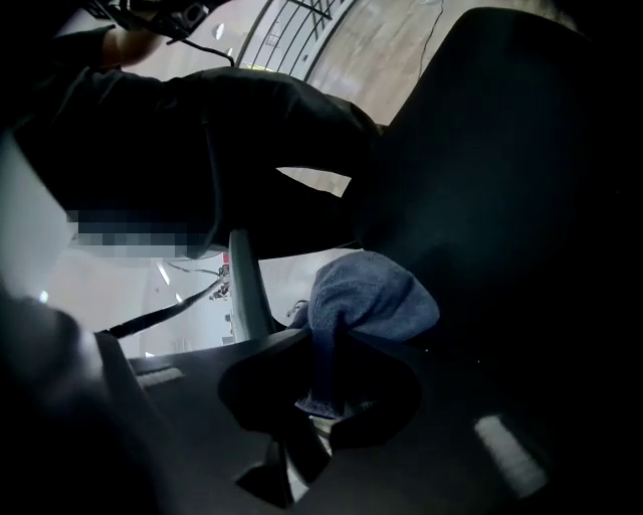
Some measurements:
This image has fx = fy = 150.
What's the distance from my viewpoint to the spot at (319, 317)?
About 0.101 metres.

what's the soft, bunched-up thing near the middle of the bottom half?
a blue-grey cloth

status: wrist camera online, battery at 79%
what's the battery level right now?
79%

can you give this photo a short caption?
cloth by a gripper, person in dark clothes behind

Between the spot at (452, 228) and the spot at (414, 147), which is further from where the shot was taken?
The spot at (414, 147) is deeper.

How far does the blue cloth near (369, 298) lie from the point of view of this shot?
Roughly 0.107 metres from the viewpoint.

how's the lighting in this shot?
dim, with deep shadows

